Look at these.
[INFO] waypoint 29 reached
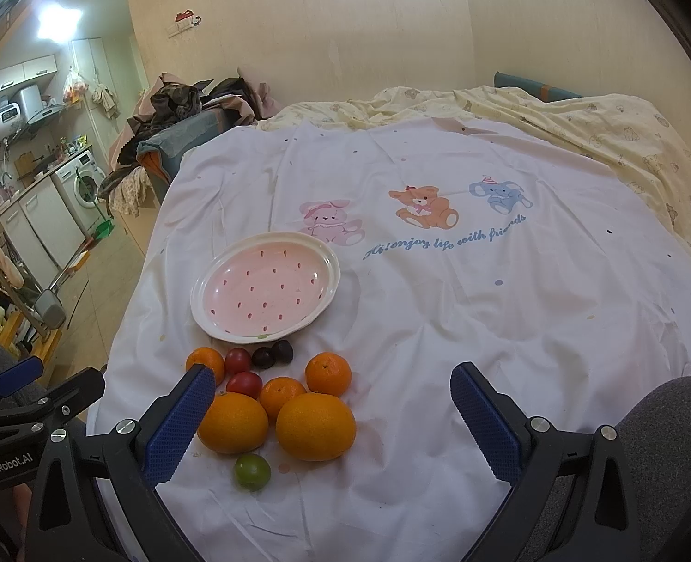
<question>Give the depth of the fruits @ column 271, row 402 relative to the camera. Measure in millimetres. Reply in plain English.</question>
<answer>It's about 227mm away.</answer>
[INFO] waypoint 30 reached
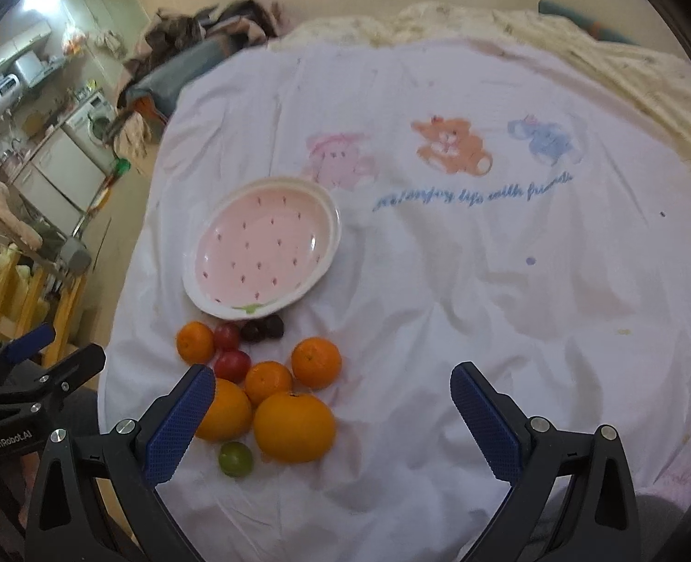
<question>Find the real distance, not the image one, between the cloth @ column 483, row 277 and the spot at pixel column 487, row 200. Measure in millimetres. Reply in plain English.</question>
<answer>My estimate is 103mm.</answer>
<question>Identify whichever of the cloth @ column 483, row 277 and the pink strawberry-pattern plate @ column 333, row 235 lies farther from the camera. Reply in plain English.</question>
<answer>The pink strawberry-pattern plate is the more distant one.</answer>
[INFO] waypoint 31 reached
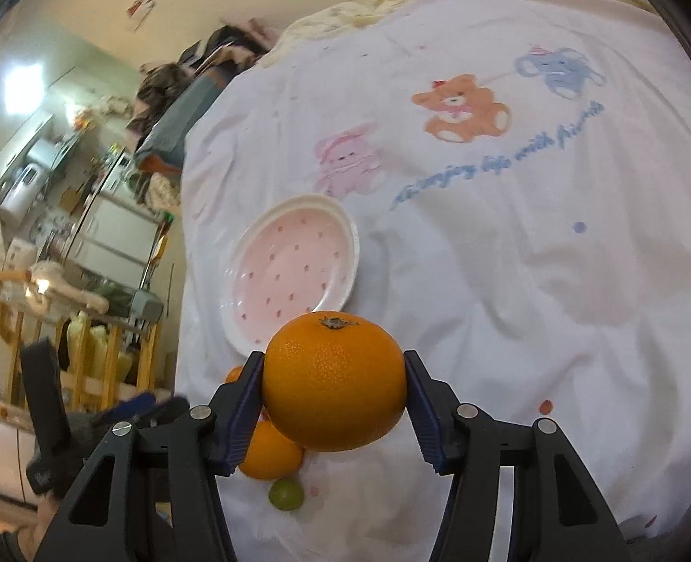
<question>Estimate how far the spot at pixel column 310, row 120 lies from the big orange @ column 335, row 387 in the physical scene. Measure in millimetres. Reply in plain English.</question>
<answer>I get 466mm.</answer>
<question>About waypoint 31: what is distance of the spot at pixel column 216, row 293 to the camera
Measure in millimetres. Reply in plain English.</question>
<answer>Looks like 367mm.</answer>
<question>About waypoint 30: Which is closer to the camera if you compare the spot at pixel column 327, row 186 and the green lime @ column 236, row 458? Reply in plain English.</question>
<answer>The green lime @ column 236, row 458, it seems.</answer>
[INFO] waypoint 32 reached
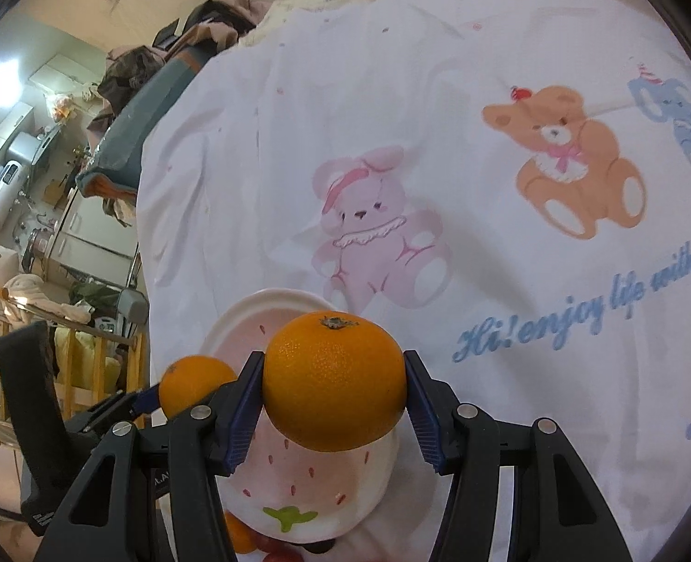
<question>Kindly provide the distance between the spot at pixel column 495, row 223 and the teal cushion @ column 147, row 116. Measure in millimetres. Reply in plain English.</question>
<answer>I get 590mm.</answer>
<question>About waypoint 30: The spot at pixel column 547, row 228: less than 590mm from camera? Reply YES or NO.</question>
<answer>YES</answer>
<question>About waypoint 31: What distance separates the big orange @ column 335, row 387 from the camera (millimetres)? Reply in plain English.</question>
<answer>The big orange @ column 335, row 387 sits about 90mm away.</answer>
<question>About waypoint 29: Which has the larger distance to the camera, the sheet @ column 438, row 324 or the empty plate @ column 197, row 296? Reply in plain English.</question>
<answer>That would be the empty plate.</answer>
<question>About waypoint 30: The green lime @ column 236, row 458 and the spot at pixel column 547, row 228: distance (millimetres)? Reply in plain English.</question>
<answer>The distance is about 375mm.</answer>
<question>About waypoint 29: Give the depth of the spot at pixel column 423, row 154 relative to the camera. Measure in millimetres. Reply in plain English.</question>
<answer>I'd say 615mm.</answer>
